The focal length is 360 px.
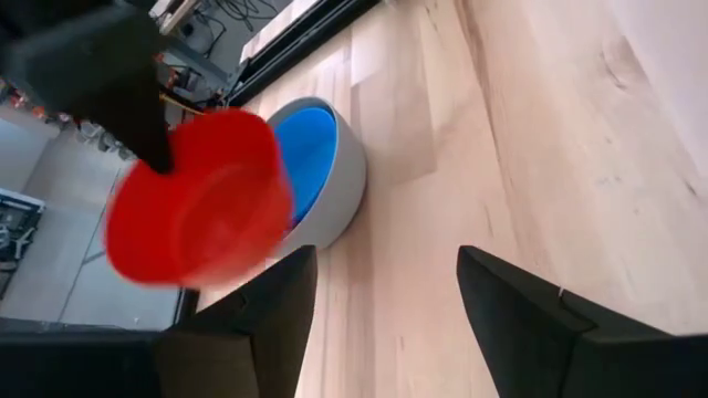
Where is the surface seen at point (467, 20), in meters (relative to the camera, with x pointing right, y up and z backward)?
(0.103, 0.170, -0.333)

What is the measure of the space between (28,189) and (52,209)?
34.0cm

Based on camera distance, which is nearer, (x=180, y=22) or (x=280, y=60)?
(x=280, y=60)

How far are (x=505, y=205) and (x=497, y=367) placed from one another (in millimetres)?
174

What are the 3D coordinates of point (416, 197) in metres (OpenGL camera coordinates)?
(0.048, 0.004, -0.291)

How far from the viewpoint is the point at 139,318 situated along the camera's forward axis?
2594 mm

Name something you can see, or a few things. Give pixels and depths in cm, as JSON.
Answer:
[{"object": "blue bowl", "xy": [301, 155], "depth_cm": 37.1}, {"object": "red bowl", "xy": [199, 199], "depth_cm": 25.4}]

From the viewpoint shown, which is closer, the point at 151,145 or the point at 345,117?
the point at 151,145

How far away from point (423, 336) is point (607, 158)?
0.160 m

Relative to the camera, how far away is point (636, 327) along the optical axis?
0.060 m

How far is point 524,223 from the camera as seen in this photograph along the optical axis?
22.7cm

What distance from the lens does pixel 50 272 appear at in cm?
366.7

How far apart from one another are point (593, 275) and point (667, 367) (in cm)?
17.7

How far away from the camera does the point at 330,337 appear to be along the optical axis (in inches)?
11.55

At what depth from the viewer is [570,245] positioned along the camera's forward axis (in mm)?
205

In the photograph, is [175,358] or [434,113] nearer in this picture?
[175,358]

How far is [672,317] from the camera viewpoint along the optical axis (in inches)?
6.55

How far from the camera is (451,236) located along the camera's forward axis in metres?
0.258
